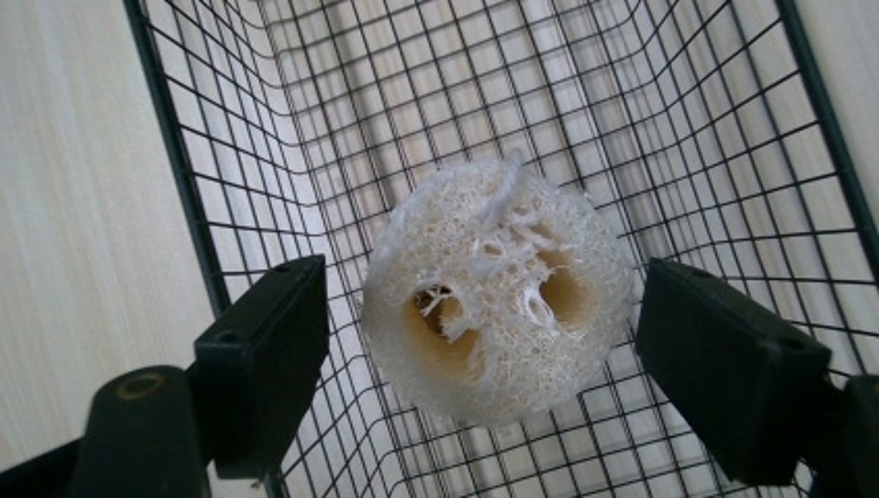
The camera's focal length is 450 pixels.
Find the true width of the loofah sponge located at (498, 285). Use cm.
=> roughly 5.7 cm
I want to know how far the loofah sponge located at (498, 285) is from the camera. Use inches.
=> 3.9 in or so.
